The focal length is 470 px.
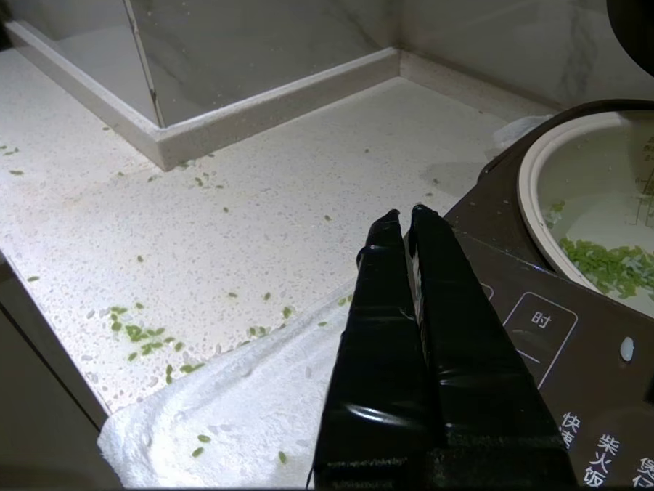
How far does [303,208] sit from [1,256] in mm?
315

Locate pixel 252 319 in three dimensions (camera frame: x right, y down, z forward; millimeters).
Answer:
(-63, 64, 410)

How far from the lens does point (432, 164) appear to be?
1.920ft

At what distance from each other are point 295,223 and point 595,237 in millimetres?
289

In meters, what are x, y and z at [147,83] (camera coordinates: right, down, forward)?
(-0.192, -0.175, 0.531)

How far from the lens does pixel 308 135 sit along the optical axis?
64.0 centimetres

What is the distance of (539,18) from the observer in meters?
0.585

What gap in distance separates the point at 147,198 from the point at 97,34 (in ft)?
0.668

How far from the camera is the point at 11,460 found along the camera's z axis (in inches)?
27.31

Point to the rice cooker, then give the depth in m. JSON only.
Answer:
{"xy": [634, 388], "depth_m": 0.132}

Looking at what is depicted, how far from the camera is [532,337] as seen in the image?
0.152 m

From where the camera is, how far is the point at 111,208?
527mm

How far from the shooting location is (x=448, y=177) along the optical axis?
562 mm

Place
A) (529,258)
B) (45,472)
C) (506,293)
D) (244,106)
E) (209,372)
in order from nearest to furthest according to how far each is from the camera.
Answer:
(506,293) < (529,258) < (209,372) < (244,106) < (45,472)

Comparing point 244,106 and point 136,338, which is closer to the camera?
point 136,338

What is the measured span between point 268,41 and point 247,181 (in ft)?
0.616

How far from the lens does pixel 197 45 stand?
545 mm

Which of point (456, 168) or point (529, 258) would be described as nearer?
point (529, 258)
